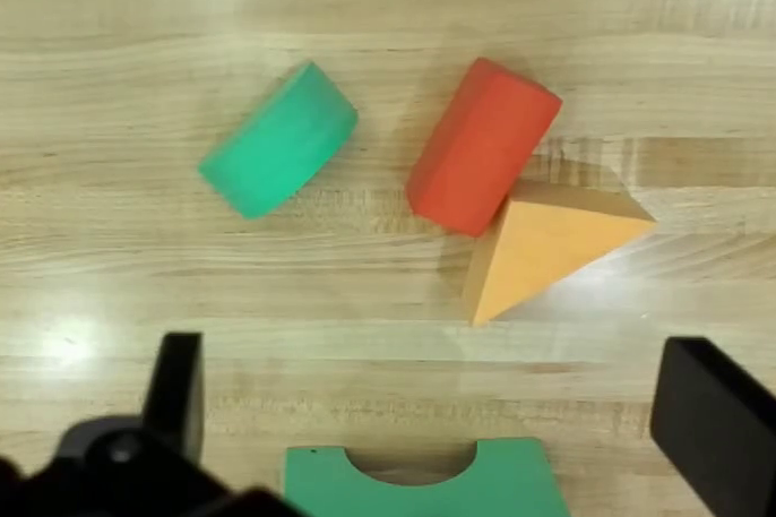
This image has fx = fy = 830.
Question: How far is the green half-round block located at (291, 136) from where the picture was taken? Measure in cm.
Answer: 38.2 centimeters.

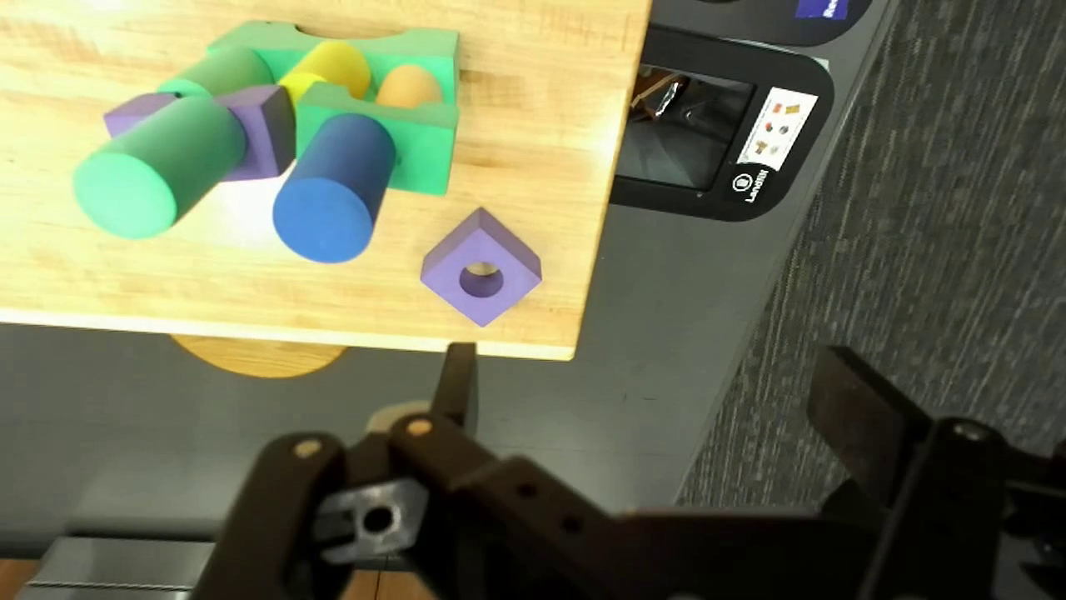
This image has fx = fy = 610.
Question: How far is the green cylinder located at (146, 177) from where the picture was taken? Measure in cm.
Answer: 22.0 centimeters.

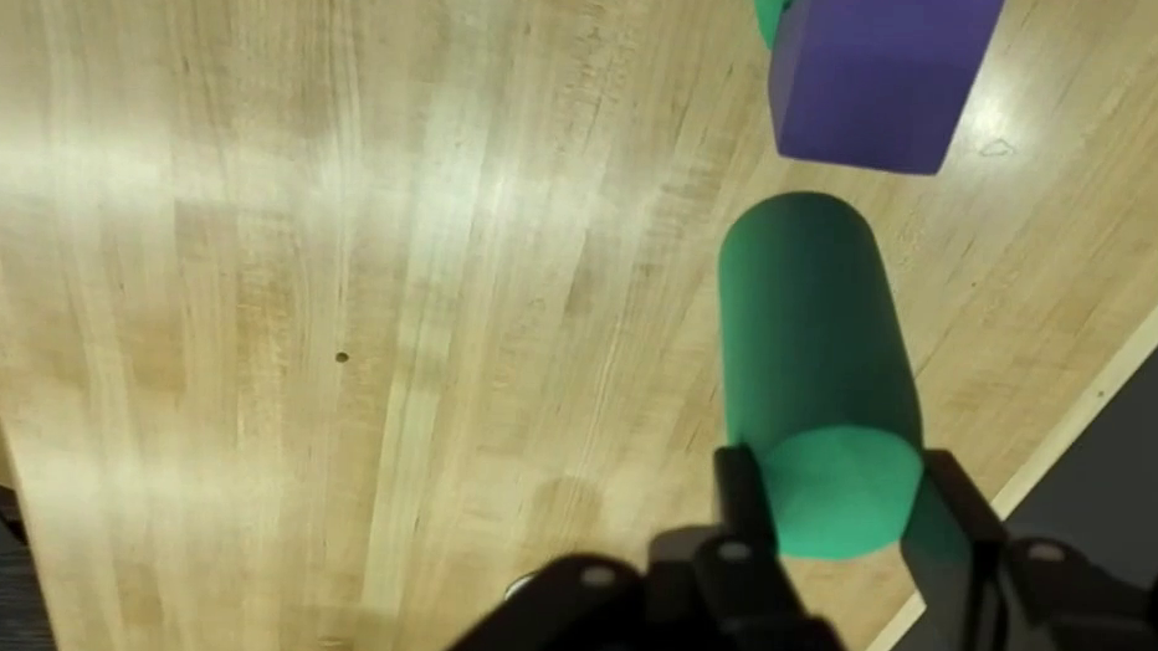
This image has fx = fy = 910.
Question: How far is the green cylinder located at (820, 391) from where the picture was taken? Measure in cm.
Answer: 16.1 centimeters.

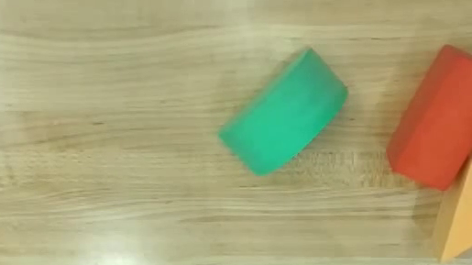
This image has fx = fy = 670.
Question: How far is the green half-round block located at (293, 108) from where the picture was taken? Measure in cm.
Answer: 38.2 centimeters.

